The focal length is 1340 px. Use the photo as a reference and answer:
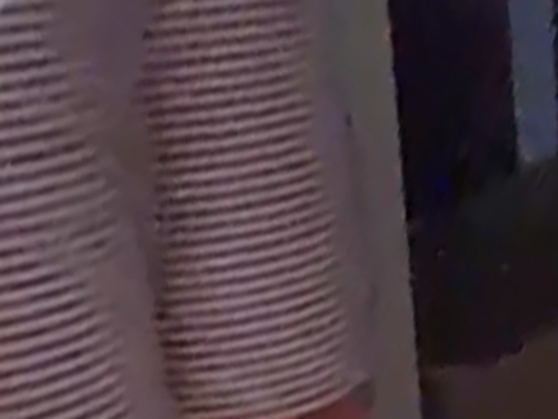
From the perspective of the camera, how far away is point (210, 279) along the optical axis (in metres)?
0.738

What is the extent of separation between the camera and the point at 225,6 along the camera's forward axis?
70.7 cm

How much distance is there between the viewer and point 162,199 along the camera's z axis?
733mm

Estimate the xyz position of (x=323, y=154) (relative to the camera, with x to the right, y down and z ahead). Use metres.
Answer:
(0.024, -0.029, 0.729)

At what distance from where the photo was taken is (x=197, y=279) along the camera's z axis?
73.6 cm

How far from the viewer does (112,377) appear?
2.051 feet

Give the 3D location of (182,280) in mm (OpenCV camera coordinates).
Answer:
(-53, 39, 734)

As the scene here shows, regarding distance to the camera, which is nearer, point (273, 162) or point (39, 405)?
point (39, 405)

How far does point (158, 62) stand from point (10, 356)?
0.648ft

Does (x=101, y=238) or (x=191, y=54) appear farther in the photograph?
(x=191, y=54)

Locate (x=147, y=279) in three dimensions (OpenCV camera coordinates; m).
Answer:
(-0.063, 0.034, 0.652)

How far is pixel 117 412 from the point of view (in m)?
0.630

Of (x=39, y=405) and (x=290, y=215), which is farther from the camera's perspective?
(x=290, y=215)

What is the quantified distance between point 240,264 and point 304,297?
4.7cm

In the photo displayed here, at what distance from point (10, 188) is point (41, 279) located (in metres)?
0.044

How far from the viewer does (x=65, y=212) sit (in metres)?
0.599

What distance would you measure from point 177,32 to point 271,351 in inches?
7.24

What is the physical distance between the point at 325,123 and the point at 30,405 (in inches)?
8.80

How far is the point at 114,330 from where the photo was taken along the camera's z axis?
2.039 feet

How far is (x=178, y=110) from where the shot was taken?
73.5 cm

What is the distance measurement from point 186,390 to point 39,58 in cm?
23.6
